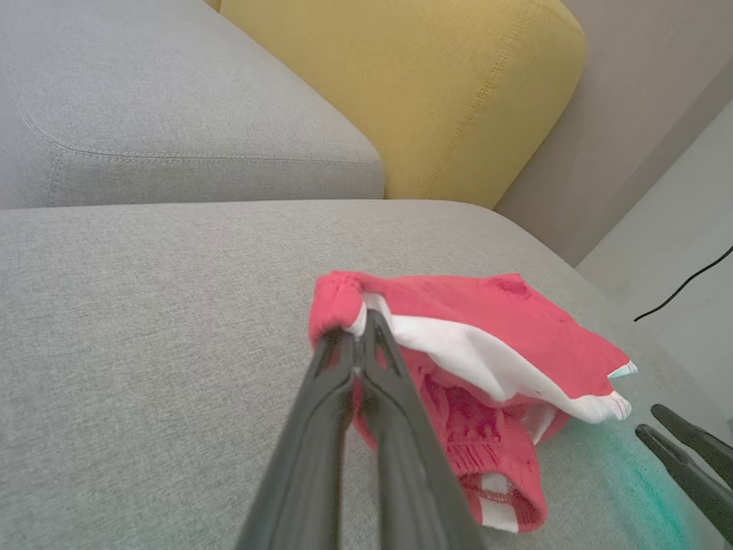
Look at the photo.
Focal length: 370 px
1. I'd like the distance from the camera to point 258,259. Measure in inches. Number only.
11.5
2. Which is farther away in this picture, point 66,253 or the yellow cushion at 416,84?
yellow cushion at 416,84
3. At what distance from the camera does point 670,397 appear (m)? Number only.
0.421
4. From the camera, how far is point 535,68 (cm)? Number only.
61.7
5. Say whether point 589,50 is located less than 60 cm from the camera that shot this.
No.
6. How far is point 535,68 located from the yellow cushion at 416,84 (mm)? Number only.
194
